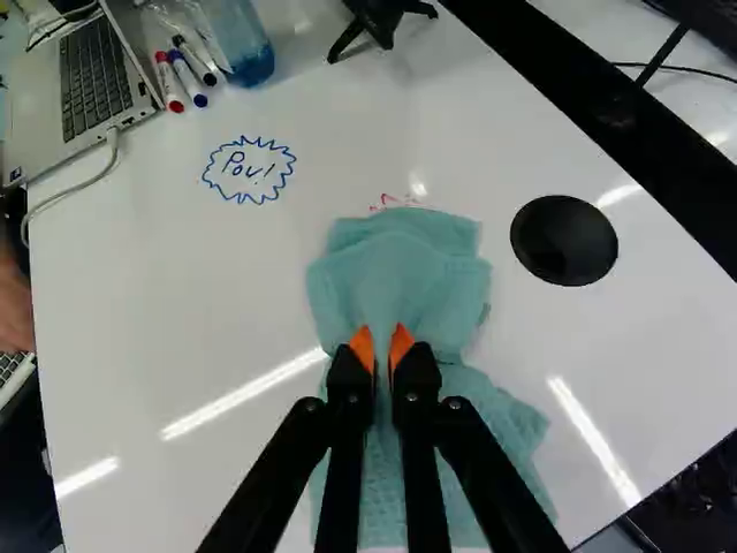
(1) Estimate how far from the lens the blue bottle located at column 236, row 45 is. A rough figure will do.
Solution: Somewhere near 30 centimeters.
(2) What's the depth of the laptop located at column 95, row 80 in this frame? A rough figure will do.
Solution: About 37 centimeters.
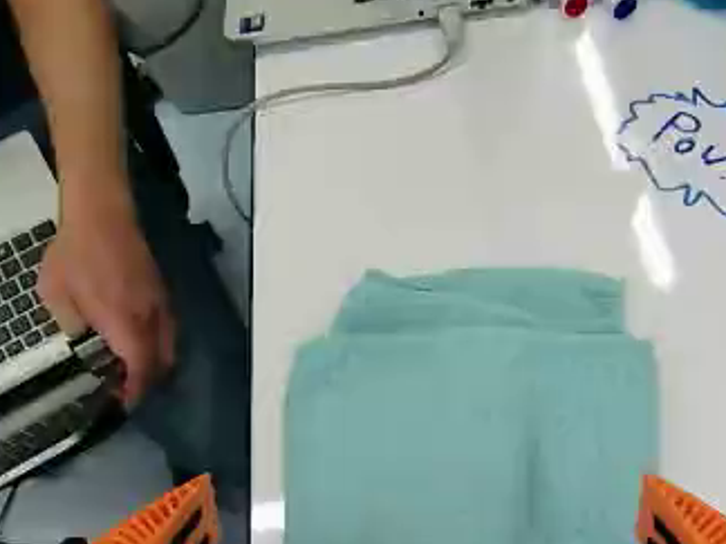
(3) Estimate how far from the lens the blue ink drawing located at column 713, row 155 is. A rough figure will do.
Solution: Somewhere near 31 centimeters.
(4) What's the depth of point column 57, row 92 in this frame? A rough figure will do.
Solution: About 48 centimeters.
